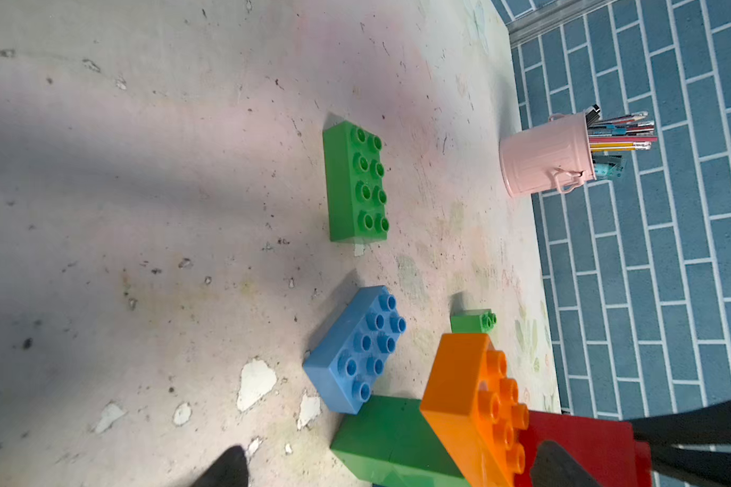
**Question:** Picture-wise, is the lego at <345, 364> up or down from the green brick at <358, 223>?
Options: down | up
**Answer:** down

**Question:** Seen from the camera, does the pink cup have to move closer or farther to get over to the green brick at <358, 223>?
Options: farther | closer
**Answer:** closer

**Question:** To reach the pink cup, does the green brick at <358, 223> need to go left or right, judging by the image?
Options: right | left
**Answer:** right

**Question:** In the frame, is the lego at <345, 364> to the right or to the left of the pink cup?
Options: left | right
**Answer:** left

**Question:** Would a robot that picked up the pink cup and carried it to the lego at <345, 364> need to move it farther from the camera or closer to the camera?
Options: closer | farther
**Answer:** closer

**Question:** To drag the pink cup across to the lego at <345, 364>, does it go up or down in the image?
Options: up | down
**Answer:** down

